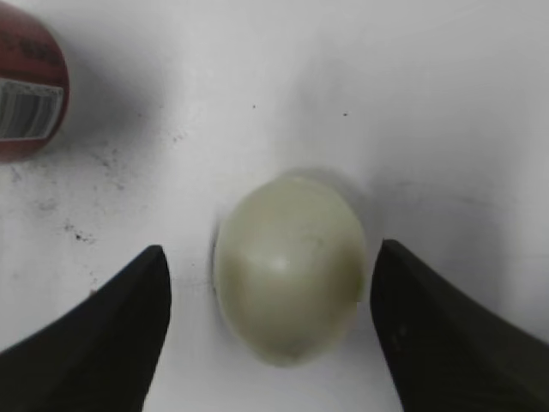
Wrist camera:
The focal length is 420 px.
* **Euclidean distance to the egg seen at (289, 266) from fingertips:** 7 millimetres
